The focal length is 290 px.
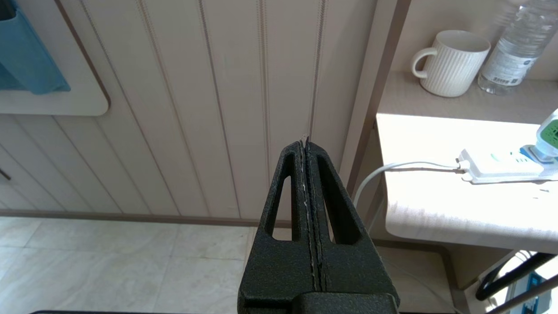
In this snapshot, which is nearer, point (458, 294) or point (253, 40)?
point (253, 40)

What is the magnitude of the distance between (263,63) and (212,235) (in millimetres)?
721

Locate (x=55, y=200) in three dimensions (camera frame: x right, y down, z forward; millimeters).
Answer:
(-863, 168, 1108)

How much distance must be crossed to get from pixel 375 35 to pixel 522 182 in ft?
1.062

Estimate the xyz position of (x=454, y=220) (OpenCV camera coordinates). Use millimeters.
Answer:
(240, 87, 396)

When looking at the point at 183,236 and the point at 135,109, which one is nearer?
the point at 135,109

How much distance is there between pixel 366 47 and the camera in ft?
2.007

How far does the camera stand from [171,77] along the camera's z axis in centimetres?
69.9

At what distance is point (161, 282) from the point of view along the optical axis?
39.38 inches

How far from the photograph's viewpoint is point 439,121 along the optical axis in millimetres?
511

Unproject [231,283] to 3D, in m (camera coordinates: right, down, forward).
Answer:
(-0.164, 0.435, 0.987)

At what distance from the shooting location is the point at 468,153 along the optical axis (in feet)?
1.404

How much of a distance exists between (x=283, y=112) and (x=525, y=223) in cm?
52.7

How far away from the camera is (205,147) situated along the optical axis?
85.8 centimetres

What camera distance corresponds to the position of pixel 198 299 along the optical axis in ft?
3.130

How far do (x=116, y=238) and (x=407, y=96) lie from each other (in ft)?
3.684

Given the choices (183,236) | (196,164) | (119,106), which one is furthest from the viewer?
(183,236)

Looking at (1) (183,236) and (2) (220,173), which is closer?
(2) (220,173)

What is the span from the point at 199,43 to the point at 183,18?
5.7 centimetres

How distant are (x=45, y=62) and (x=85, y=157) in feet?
1.129

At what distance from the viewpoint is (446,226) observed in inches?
15.70

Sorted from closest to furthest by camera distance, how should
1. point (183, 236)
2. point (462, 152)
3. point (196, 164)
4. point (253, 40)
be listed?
point (462, 152) → point (253, 40) → point (196, 164) → point (183, 236)

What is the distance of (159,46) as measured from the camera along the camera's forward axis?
645mm
